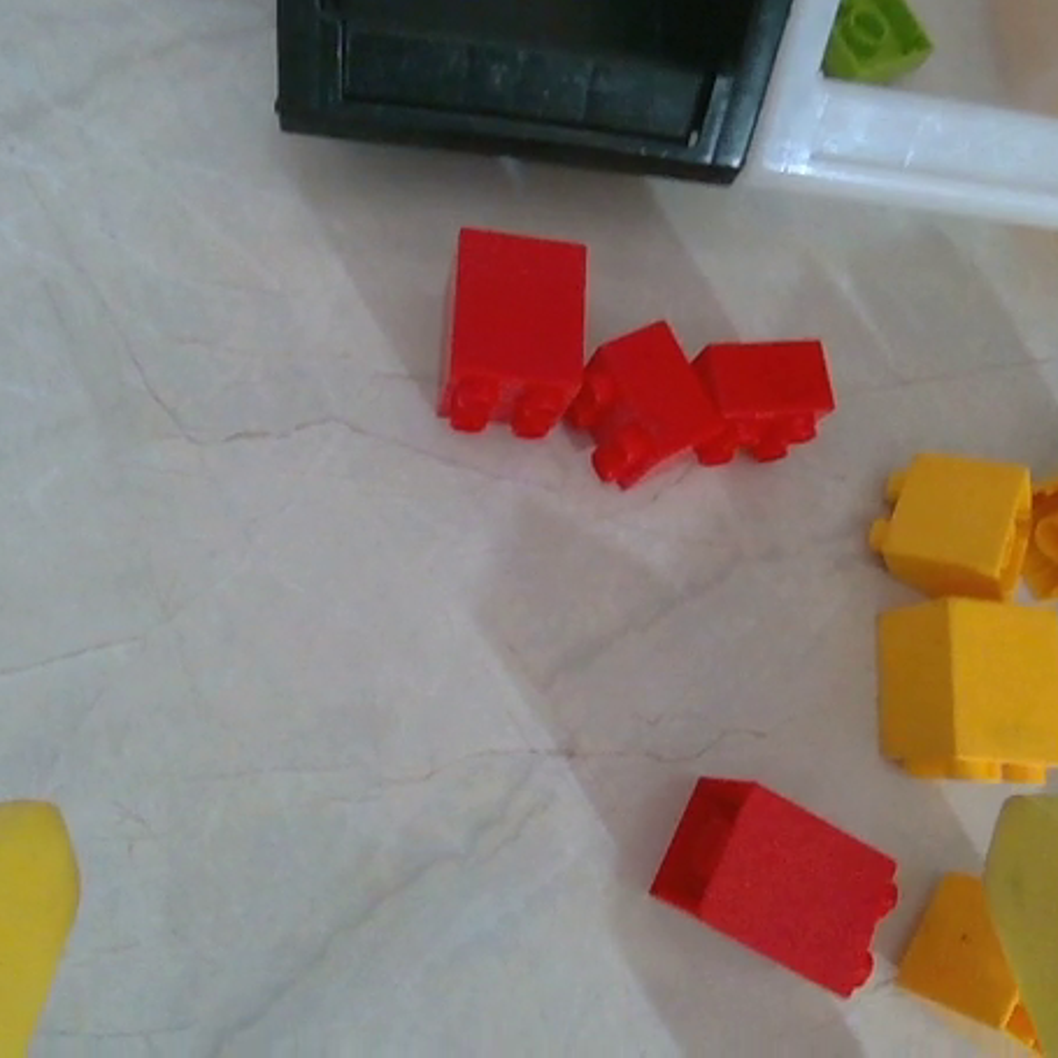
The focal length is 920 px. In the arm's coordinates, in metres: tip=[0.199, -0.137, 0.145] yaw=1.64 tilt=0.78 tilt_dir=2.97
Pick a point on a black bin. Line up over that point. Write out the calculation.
Black bin: pixel (535, 49)
Going straight down, the gripper lands at: (398, 811)
Offset right in the picture ≈ 0.021 m
Offset up in the picture ≈ 0.177 m
Picture right, in the arm's axes = (cos(yaw), sin(yaw)) = (cos(1.64), sin(1.64)) = (-0.069, 0.998)
Picture up, in the arm's axes = (-sin(yaw), cos(yaw)) = (-0.998, -0.069)
Move = offset right * picture right + offset up * picture up = 0.021 * (-0.069, 0.998) + 0.177 * (-0.998, -0.069) = (-0.178, 0.009) m
Target = tip + move = (0.199, -0.137) + (-0.178, 0.009) = (0.021, -0.128) m
Distance to move = sqrt((-0.178)^2 + 0.009^2) = 0.178 m
Lined up to begin with (within 0.02 m)? 0.178 >= 0.02, so no
